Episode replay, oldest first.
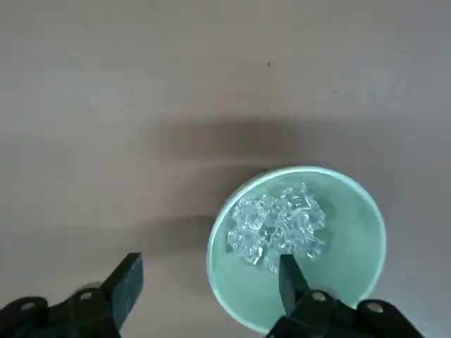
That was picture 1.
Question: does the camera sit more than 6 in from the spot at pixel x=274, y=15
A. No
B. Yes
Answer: B

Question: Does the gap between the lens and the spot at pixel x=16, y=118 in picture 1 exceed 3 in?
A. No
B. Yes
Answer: B

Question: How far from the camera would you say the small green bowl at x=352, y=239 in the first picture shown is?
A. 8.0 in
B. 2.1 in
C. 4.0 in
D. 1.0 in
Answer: A

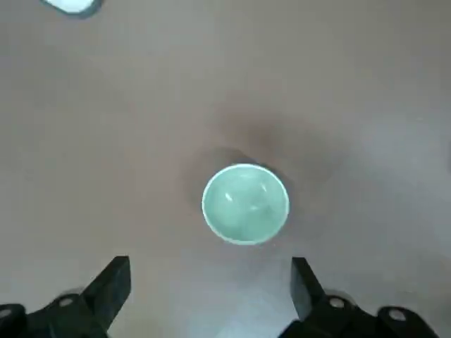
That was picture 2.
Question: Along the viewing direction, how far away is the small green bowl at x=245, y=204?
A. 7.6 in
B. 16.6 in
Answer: B

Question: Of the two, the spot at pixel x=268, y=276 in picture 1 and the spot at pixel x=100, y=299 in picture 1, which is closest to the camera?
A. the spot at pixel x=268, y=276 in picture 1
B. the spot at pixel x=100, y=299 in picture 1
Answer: B

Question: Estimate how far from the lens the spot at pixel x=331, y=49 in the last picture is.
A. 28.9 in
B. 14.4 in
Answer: B

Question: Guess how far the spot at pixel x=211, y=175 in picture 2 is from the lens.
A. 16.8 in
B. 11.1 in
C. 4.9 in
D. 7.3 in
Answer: A

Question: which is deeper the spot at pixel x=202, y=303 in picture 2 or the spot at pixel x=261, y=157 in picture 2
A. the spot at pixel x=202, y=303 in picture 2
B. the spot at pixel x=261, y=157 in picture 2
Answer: A

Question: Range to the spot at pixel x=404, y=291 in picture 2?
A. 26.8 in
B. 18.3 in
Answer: B

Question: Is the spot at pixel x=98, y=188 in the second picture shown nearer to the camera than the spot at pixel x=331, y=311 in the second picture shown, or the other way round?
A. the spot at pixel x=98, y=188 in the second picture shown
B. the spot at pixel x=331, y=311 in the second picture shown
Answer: B

